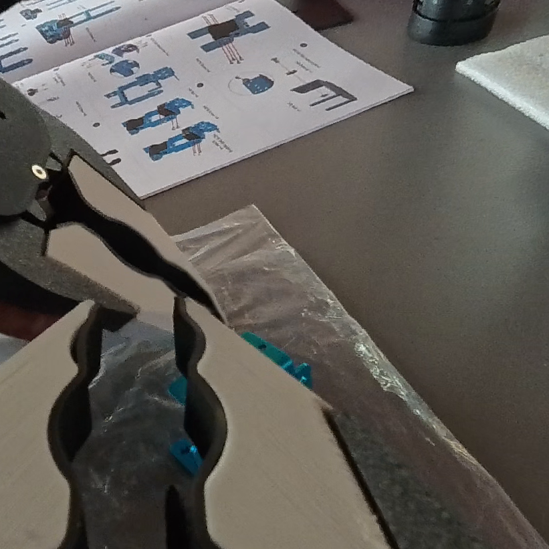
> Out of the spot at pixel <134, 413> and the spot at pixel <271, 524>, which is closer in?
spot at pixel <271, 524>
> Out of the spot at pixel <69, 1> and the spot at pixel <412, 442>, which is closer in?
spot at pixel <412, 442>
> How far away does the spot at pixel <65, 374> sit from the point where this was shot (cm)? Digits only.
9.5
